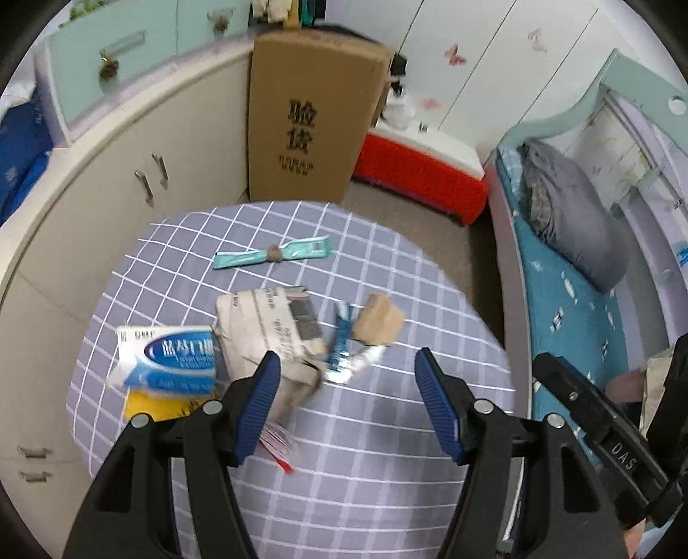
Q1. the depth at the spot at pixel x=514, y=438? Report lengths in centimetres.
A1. 6.2

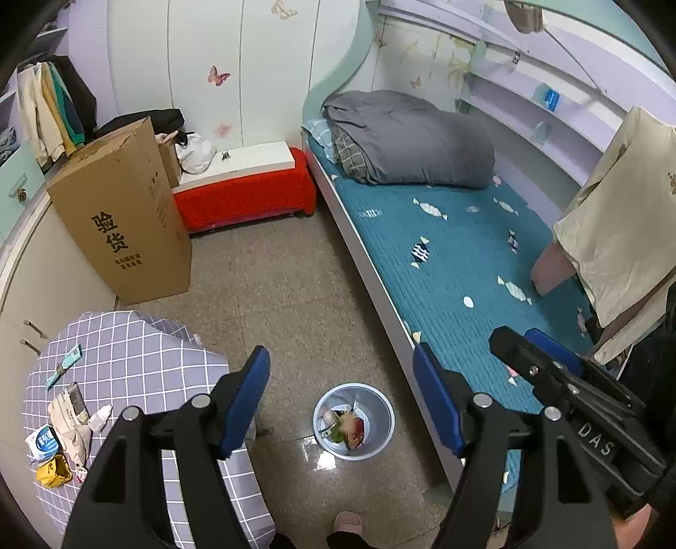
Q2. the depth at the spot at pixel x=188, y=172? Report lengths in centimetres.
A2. 113.7

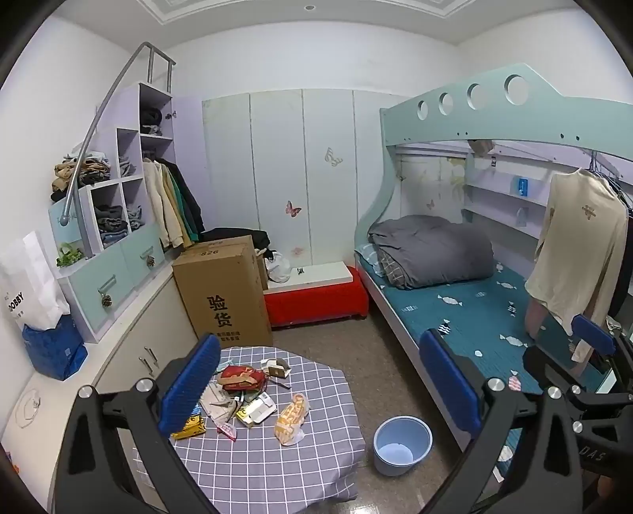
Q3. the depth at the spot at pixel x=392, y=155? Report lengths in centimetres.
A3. 173.7

